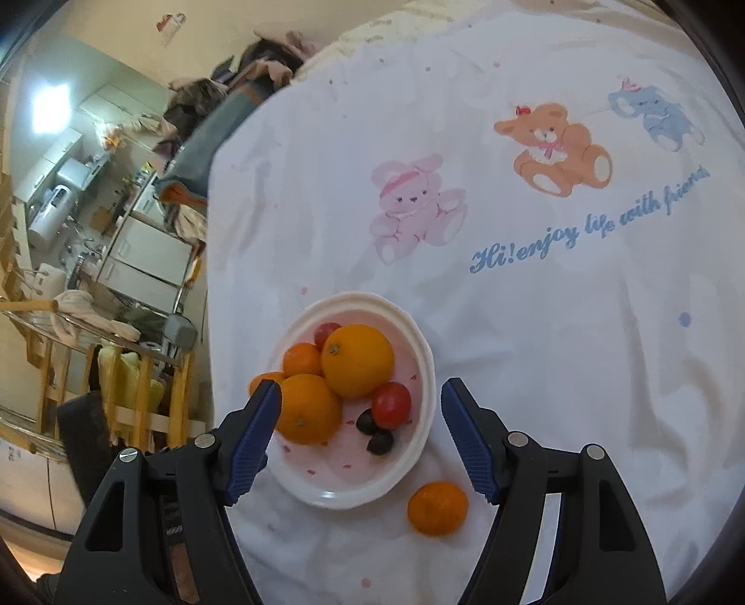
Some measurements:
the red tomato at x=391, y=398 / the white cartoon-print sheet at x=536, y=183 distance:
0.222 m
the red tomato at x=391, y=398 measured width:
0.030 m
